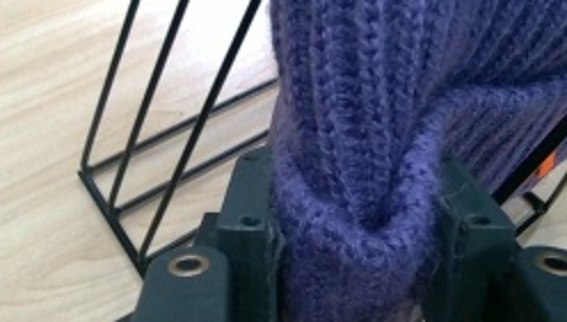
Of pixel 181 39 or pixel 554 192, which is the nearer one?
pixel 554 192

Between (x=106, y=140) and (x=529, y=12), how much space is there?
22.9 centimetres

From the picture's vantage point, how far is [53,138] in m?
0.268

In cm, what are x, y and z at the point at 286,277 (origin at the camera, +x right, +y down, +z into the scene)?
(0.1, 1.9, 8.1)

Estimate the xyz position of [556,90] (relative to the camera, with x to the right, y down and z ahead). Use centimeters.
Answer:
(5.1, -1.3, 9.1)

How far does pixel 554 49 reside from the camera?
0.314 feet

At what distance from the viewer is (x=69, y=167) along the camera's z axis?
25.8 cm

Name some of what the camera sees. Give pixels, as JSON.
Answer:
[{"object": "knitted hat", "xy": [449, 33]}]

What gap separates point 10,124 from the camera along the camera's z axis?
10.70 inches

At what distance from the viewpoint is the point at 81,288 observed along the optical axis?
0.725 ft

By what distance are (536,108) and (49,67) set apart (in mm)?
285

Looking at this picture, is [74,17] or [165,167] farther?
[74,17]

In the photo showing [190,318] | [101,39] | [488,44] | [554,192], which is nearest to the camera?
[190,318]

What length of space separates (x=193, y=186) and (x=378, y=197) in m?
0.193

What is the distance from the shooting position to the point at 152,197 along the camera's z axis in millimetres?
252

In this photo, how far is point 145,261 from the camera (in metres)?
0.227

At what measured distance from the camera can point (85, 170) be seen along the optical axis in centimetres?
25.2
